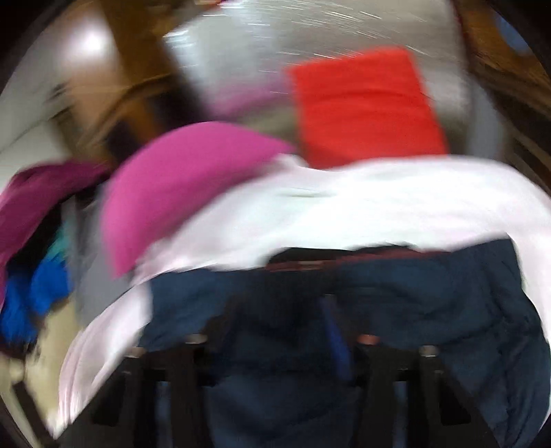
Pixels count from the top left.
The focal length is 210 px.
Prompt: Guess how far the spot at (390, 209) is from the lens. Answer in a sentence.
Response: Along the camera's viewing axis, the spot at (390, 209) is 11.7 in out.

Prompt: Which of the spot at (373, 181) and the spot at (111, 164) is at the front, depth-wise? Answer in a sentence.
Response: Depth-wise, of the spot at (373, 181) and the spot at (111, 164), the nearer is the spot at (373, 181).

Prompt: Give the range difference of the spot at (299, 89) relative to the spot at (143, 270). Answer in a sentence.
Response: Taking the spot at (143, 270) as the reference, the spot at (299, 89) is farther away by 2.7 in.

Prompt: Tell me the distance from the viewpoint to the spot at (355, 355). Answer in a sentence.
Response: Measured from the camera, the spot at (355, 355) is 2.8 in away.

Prompt: Distance between the spot at (111, 164) and the spot at (390, 209) please
Answer in a sentence.
Response: Measured in 3D, the distance from the spot at (111, 164) to the spot at (390, 209) is 42.1 in.

